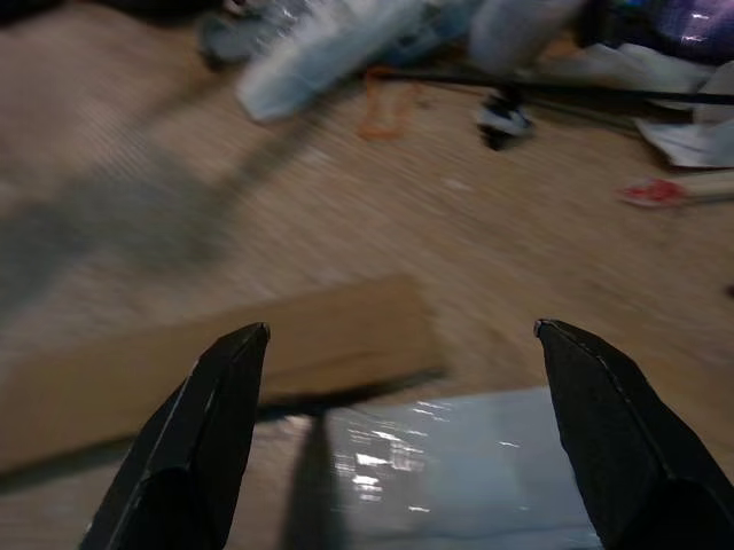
**Question:** So how far away from us is point (228,464) in this picture? (in centimeters)
**Answer:** 7.9

**Question:** Find the distance between point (711,482) and the camera. (in centimeters)
**Answer:** 6.2

**Question:** Depth check: which is nearer the camera, point (397,424) or point (98,242)?
**Answer:** point (397,424)

**Question:** Determine whether point (377,95) is positioned at a distance of less than 70 cm from the camera.
**Answer:** Yes.

**Question:** I need to know: is point (256,205) over 10 cm from the camera?
**Answer:** Yes.

**Question:** Camera distance of point (368,375)? (in centimeters)
**Answer:** 14.2

